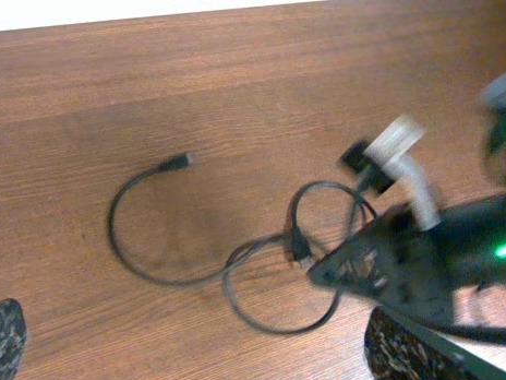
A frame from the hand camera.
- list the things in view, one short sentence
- A black cable with connectors, a dark robotic hand, a blurry white piece near it, a wooden surface, and dark speckled shapes at the bottom edges.
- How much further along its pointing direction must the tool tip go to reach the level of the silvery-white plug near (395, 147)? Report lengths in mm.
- 167 millimeters
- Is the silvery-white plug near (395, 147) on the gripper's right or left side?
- right
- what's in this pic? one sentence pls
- A thin black cable with connectors lies in loose loops on a brown wood-grain surface, with a blurry black robotic hand reaching in from the right.
